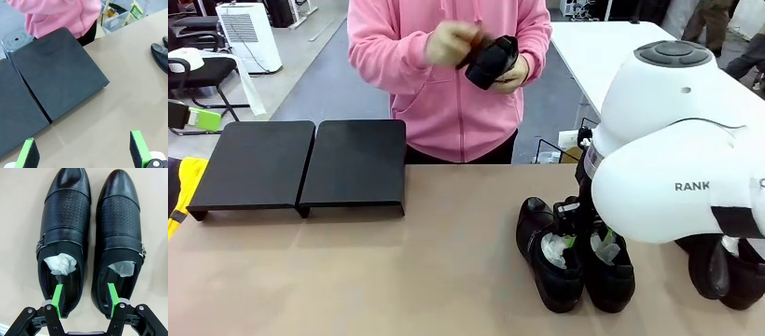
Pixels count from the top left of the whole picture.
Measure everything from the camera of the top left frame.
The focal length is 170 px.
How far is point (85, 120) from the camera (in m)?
0.53
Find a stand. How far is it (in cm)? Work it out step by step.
Position in the image: (57, 70)
Opposite edges: (30, 89), (86, 52)
Span in pixels = √((86 − 30)² + (89 − 52)²) = 67 px
Physical span ≈ 21.2 cm
Depth = focal length × physical span / span in pixels = 170 × 21.2 / 67 = 53.8 cm
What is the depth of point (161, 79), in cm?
60.3
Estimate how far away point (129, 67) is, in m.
0.63
